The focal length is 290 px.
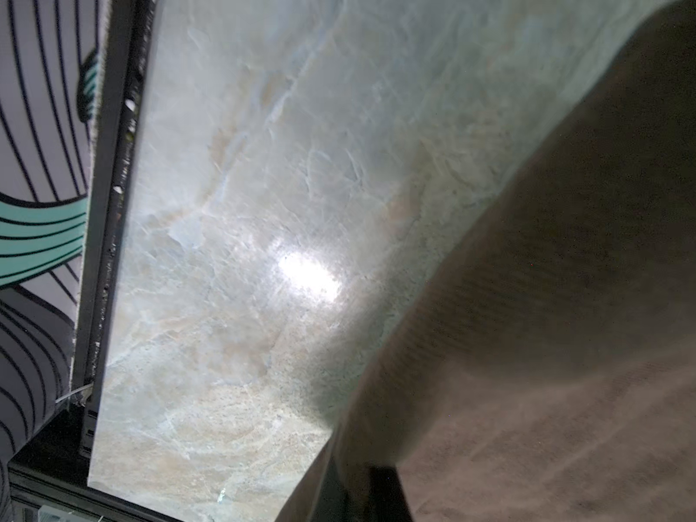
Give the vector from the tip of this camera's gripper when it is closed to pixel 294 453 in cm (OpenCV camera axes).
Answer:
(-3.9, 7.4, 11.2)

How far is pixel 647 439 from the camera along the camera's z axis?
120 mm

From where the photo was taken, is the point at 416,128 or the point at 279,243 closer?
the point at 416,128

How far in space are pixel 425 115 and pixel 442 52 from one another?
0.058 ft

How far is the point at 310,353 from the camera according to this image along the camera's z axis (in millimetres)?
160

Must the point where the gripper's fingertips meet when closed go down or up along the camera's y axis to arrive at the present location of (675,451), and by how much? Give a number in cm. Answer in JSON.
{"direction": "down", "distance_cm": 2.3}

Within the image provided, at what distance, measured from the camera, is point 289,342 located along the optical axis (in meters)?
0.16

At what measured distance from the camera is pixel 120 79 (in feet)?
0.52

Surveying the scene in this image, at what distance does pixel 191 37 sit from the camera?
10.2 cm

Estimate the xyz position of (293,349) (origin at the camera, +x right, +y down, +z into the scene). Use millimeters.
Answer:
(-30, 46, 161)

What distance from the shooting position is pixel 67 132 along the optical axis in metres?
0.16

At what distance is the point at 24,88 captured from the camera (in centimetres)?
13.1

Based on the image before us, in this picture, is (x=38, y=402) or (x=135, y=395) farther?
(x=38, y=402)

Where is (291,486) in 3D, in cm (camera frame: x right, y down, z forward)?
(-4.4, 16.5, 22.6)

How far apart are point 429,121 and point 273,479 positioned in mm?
251

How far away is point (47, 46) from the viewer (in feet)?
0.43

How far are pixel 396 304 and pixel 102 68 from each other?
7.35 inches

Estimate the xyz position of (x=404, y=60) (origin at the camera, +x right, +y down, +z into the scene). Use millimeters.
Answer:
(19, -61, 97)

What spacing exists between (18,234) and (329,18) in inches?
7.56

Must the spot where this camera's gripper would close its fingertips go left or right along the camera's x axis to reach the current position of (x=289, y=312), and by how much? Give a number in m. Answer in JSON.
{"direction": "left", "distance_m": 0.031}

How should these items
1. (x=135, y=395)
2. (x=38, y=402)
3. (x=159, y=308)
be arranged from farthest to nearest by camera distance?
(x=38, y=402), (x=135, y=395), (x=159, y=308)

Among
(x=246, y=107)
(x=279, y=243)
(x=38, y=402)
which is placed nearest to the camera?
(x=246, y=107)

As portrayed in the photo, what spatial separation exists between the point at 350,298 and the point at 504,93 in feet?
0.32

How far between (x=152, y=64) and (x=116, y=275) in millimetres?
99

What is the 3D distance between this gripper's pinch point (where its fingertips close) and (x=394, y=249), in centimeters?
6.9

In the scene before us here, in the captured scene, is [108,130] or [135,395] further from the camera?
[135,395]

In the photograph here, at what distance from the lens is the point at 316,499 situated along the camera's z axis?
0.213 feet
